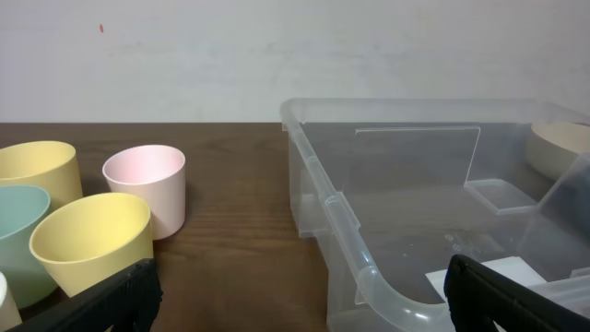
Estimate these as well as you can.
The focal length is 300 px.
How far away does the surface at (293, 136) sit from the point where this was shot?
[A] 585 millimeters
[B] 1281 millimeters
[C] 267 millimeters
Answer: C
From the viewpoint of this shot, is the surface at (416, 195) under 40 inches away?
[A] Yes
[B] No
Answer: A
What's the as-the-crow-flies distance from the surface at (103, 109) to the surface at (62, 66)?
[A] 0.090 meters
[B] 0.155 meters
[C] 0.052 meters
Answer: A
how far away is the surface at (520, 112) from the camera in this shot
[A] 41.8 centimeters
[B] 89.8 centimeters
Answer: A
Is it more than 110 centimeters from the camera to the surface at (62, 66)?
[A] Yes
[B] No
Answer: B
